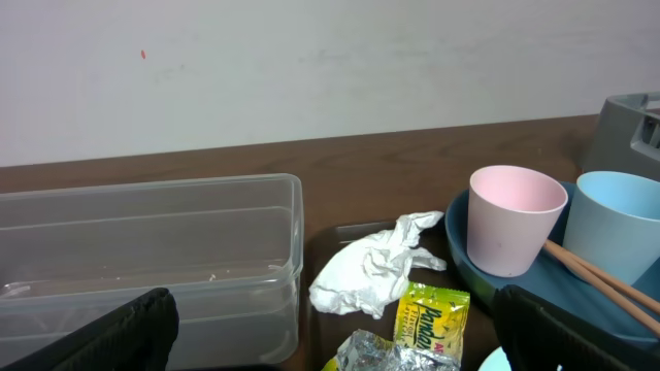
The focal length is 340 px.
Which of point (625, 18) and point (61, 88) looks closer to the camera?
point (61, 88)

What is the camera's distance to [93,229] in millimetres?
311

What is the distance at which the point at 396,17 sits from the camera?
0.533 meters

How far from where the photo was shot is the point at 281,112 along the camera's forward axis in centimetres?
58.8

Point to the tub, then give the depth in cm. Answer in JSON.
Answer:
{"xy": [155, 253], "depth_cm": 33.1}

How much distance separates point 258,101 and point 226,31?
11.7 centimetres

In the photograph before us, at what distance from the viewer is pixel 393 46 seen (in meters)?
0.556

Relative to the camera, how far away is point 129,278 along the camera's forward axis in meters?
0.336

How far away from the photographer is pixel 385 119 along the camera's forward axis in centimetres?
61.9

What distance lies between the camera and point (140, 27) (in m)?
0.497

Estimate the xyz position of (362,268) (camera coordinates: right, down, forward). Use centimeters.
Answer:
(2.7, 7.5, 30.3)

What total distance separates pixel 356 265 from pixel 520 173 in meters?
0.176

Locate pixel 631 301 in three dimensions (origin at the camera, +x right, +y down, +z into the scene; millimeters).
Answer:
(221, 85, 245)

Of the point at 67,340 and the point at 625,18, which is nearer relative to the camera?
the point at 67,340

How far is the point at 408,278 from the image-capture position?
1.049ft

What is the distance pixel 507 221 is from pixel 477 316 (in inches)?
3.35

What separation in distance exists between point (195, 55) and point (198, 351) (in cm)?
45.0

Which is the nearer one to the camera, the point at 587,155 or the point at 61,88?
the point at 587,155
